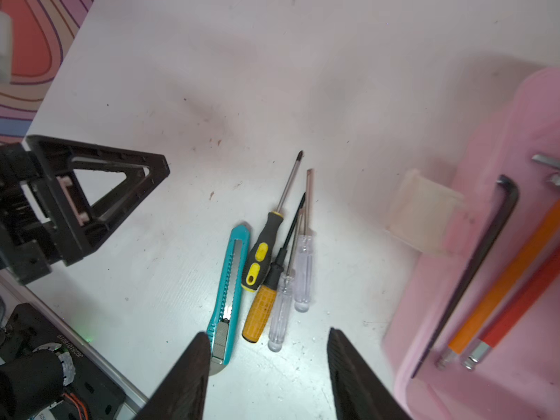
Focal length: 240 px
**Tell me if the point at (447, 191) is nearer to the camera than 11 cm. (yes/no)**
No

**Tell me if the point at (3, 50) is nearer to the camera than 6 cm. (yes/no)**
No

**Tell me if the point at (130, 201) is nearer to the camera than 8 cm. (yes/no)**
No

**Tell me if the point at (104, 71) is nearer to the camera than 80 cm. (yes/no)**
Yes

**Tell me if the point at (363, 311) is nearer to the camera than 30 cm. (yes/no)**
Yes

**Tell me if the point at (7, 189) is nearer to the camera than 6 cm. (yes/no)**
No

